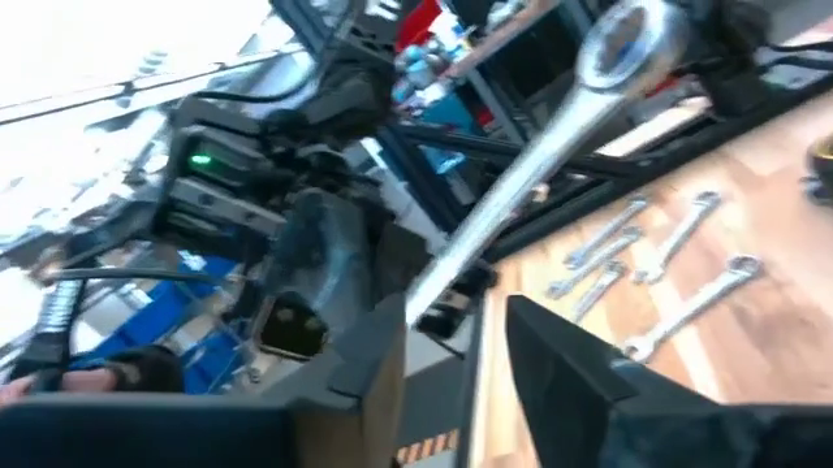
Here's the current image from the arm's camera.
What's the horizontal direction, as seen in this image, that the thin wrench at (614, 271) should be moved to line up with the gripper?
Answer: left
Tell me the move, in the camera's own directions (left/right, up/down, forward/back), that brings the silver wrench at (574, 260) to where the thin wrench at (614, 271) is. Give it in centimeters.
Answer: right 2 / down 1 / back 6
